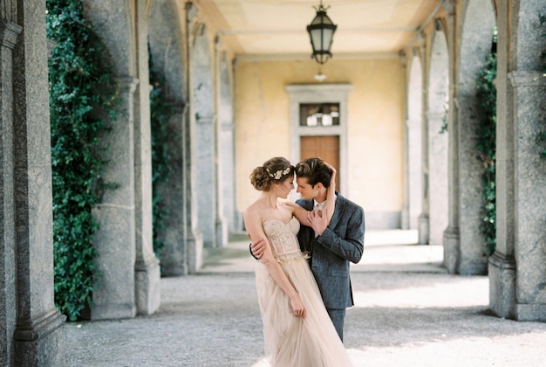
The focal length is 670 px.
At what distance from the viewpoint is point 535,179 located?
6.80 metres

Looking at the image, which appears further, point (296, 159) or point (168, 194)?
point (296, 159)

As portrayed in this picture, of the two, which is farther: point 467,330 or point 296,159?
point 296,159

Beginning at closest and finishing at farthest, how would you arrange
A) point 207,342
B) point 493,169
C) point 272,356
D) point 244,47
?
point 272,356 < point 207,342 < point 493,169 < point 244,47

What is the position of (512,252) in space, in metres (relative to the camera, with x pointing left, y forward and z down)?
(-2.50, 7.04, 0.73)

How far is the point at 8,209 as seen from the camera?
430 centimetres

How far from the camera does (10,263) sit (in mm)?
4320

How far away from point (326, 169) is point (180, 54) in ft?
21.6

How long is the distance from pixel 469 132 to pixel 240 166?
867cm

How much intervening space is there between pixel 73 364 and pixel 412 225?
1252 cm

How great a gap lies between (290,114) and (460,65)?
26.7 feet

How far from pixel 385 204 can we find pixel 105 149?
11.3m

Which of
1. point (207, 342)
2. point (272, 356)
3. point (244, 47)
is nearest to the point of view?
point (272, 356)

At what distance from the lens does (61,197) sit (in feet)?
23.1

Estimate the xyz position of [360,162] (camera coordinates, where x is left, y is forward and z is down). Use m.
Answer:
(-2.28, 17.55, -0.53)

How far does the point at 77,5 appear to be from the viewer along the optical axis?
6.96m

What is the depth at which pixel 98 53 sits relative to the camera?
715cm

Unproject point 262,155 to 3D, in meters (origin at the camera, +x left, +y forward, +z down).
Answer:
(0.29, 17.61, -0.74)

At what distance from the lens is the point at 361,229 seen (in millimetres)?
4129

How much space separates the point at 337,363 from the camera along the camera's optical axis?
3990mm

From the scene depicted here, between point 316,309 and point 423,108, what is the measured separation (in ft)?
34.3

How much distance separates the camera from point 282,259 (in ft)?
13.3
